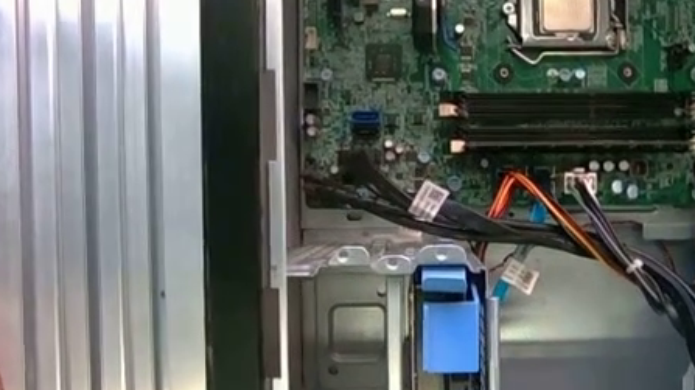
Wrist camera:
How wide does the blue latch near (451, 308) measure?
0.8 in
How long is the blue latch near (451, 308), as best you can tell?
1.6 in
